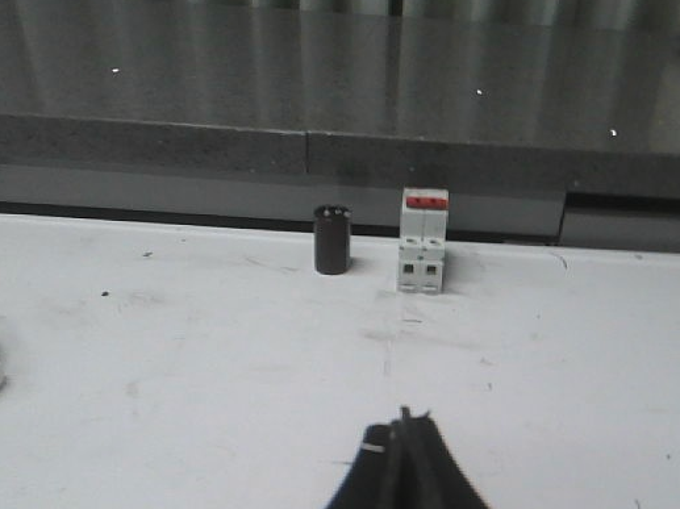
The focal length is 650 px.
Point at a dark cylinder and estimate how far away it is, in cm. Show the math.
Location: (333, 226)
Edges: (332, 205), (332, 274)
Apparent span = 274 - 205 = 69 px
Physical span ~ 5.5 cm
Distance from the camera = focal length * physical span / apparent span = 650 * 5.5 / 69 = 51.8 cm
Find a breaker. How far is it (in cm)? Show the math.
Location: (424, 207)
Edges: (419, 291), (426, 189)
Apparent span = sqrt((426 - 419)**2 + (291 - 189)**2) = 102 px
Physical span ~ 7.8 cm
Distance from the camera = focal length * physical span / apparent span = 650 * 7.8 / 102 = 49.7 cm
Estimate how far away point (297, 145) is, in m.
0.541
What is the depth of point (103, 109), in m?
0.565
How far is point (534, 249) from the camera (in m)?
0.579
